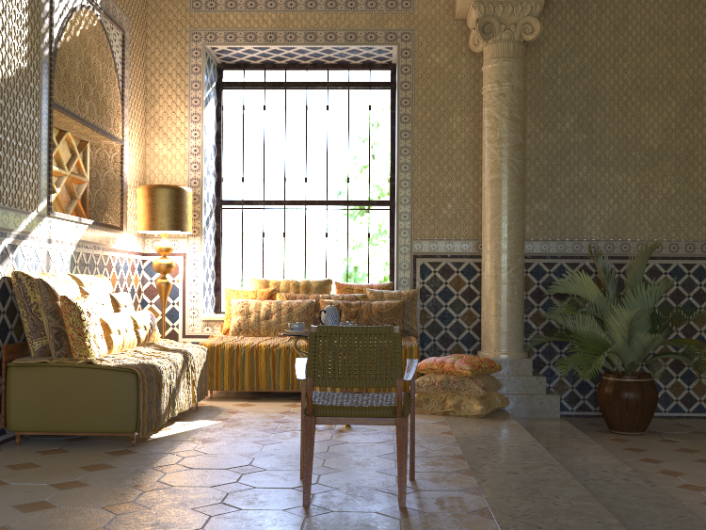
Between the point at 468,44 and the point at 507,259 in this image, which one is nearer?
the point at 507,259

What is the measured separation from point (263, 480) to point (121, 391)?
1.90 metres

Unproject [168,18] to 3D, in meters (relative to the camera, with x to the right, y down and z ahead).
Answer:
(-2.70, -3.60, 12.25)

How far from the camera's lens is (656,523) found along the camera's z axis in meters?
5.83

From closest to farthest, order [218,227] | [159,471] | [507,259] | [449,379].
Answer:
1. [159,471]
2. [449,379]
3. [507,259]
4. [218,227]

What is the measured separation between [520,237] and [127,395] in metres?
5.83

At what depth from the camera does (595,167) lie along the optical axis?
39.3 ft

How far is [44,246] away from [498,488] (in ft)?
17.2

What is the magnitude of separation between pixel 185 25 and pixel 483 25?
4331 millimetres

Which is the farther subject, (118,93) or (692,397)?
(692,397)

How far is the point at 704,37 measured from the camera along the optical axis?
1197cm

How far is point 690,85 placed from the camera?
1196 cm

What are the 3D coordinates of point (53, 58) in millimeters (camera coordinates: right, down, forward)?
(-3124, -2147, 8736)

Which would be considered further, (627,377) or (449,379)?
(627,377)

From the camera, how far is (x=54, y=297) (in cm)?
774

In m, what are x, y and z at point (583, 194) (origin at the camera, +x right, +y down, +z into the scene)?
(3.30, -1.01, 11.96)

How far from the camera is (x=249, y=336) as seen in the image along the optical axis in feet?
37.2

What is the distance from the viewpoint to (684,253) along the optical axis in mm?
11893

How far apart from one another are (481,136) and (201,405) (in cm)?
547

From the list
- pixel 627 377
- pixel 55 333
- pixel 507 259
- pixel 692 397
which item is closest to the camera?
pixel 55 333

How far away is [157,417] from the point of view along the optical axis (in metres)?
7.88

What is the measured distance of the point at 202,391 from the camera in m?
9.91

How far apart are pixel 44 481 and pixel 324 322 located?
3452 mm
